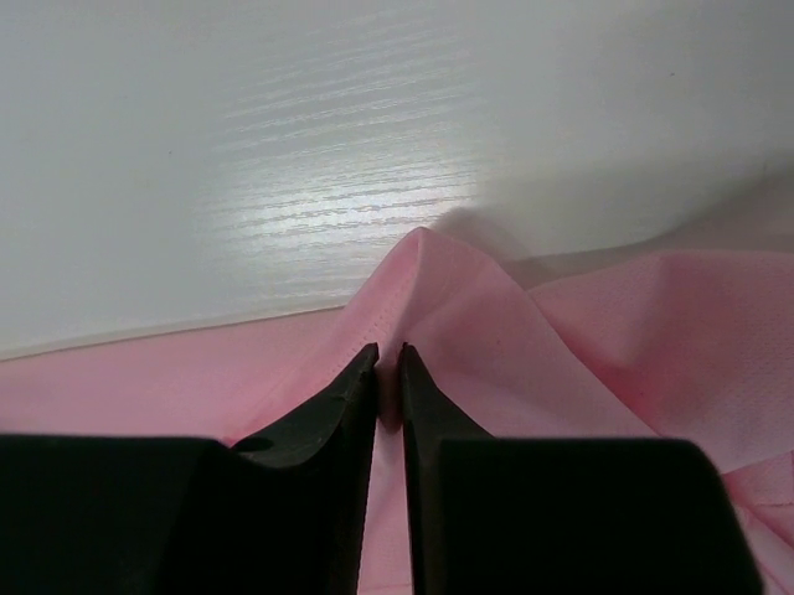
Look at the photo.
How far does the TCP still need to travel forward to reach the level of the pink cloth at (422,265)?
2.7 centimeters.
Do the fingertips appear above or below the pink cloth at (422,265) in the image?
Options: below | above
below
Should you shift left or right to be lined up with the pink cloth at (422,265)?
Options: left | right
right
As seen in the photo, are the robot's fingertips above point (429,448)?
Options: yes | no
yes
